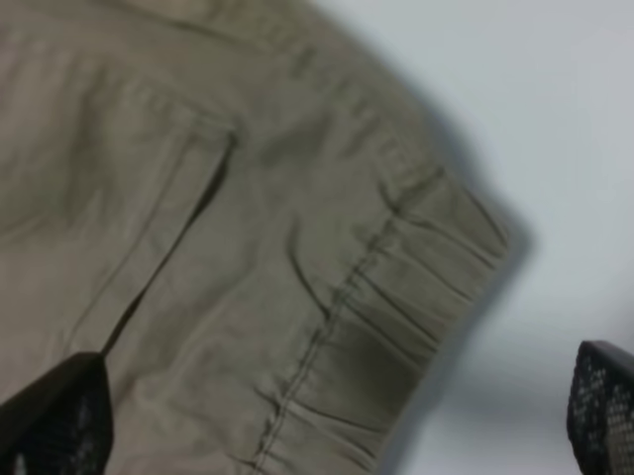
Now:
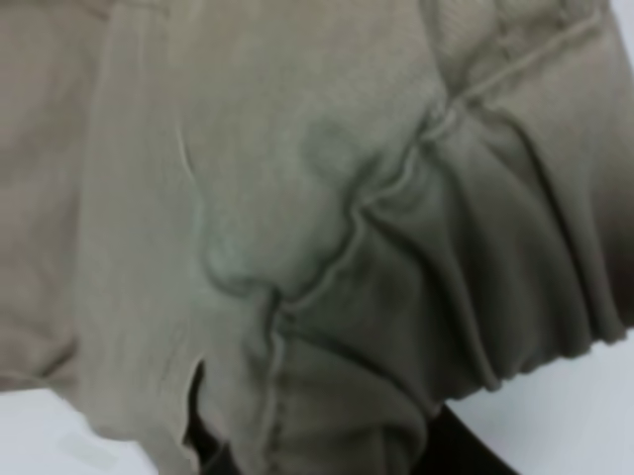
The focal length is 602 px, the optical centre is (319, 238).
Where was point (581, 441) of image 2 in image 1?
out of view
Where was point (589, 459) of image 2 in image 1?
out of view
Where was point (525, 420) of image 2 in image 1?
out of view
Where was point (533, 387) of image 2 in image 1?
out of view
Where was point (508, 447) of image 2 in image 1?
out of view
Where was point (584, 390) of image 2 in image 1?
out of view
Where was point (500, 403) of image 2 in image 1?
out of view
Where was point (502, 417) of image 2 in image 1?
out of view
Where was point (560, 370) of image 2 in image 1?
out of view
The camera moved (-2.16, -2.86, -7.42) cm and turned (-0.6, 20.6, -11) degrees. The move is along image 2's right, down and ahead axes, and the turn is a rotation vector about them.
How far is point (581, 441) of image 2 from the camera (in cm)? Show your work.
Same point in image 1: out of view, so can't triangulate
Depth by eye ≈ 42.5 cm
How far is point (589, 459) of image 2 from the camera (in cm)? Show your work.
Same point in image 1: out of view, so can't triangulate
Depth by eye ≈ 43.1 cm
